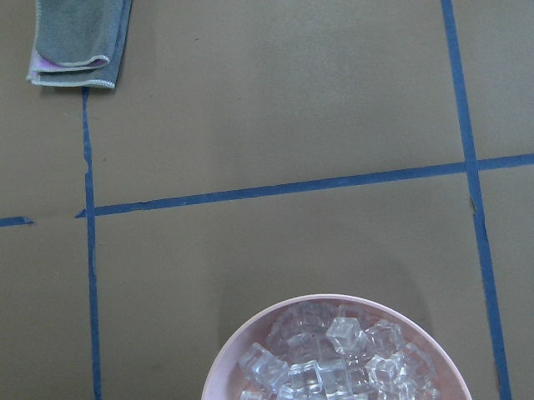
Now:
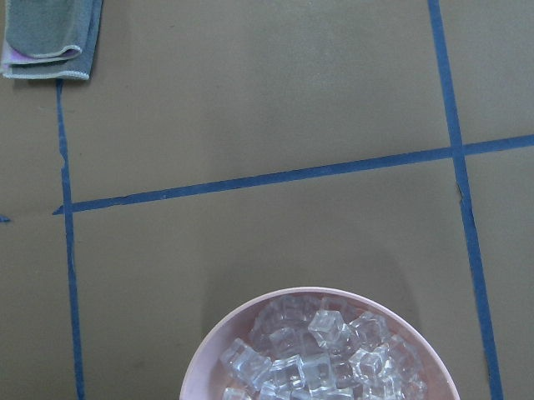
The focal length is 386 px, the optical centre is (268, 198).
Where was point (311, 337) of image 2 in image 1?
[328, 342]
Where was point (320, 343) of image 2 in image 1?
[337, 349]
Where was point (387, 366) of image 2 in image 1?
[402, 373]
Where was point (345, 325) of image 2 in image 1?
[361, 332]
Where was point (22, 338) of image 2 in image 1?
[41, 338]
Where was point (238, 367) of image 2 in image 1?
[256, 371]
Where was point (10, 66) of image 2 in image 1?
[38, 73]
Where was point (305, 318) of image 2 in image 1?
[323, 324]
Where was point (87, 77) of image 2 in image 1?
[113, 86]
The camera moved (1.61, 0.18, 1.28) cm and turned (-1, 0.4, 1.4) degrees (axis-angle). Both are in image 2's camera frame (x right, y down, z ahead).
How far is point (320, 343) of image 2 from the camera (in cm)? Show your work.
In image 1: (337, 349)
Lens distortion: small
Corrected for the turn = (337, 349) rotated by (1, -0.4, -1.4) degrees = (337, 339)
Parallax in x = 337 − 320 = 17 px
Pixels from centre = 337 − 268 = 69 px
Depth = (focal length × move right − pixels from centre × move ahead) ÷ parallax = (386 × 1.61 − 69 × 1.28) ÷ 17 = (621.46 − 88.32) ÷ 17 = 533.14 ÷ 17 = 31.4 cm
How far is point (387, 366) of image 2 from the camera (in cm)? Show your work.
In image 1: (402, 373)
Lens distortion: small
Corrected for the turn = (402, 373) rotated by (1, -0.4, -1.4) degrees = (402, 361)
Parallax in x = 402 − 387 = 15 px
Pixels from centre = 402 − 268 = 134 px
Depth = (focal length × move right − pixels from centre × move ahead) ÷ parallax = (386 × 1.61 − 134 × 1.28) ÷ 15 = (621.46 − 171.52) ÷ 15 = 449.94 ÷ 15 = 30.0 cm
